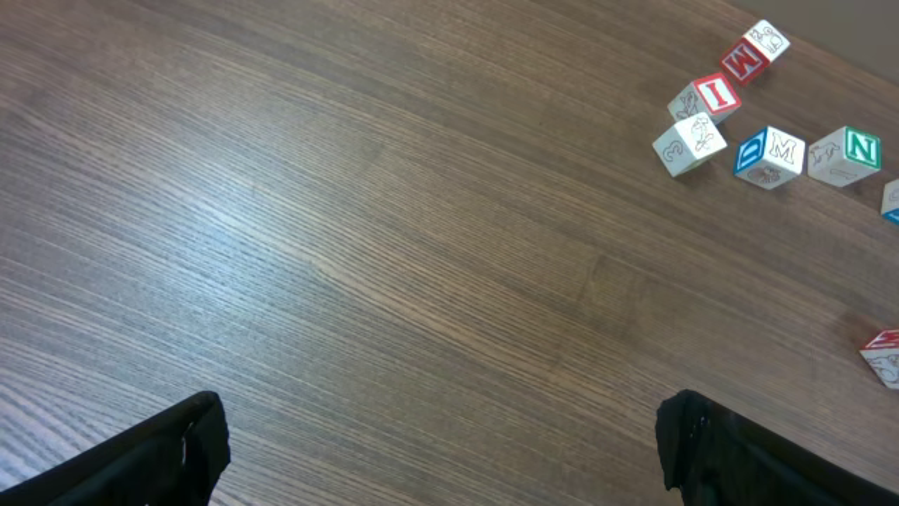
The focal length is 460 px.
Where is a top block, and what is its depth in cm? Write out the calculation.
Location: (763, 44)
Edge pixels: (740, 39), (768, 67)
Size in pixels = sqrt((768 - 740)^2 + (67 - 39)^2) = 40 px
Real size: about 3.0 cm
Depth = focal length * real size / size in pixels = 460 * 3.0 / 40 = 34.5 cm
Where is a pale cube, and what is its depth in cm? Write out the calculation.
Location: (691, 141)
Edge pixels: (675, 123), (701, 163)
Size in pixels = sqrt((701 - 675)^2 + (163 - 123)^2) = 48 px
Real size: about 3.3 cm
Depth = focal length * real size / size in pixels = 460 * 3.3 / 48 = 31.6 cm
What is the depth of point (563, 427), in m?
0.27
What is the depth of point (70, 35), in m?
0.29
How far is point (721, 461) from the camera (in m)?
0.08
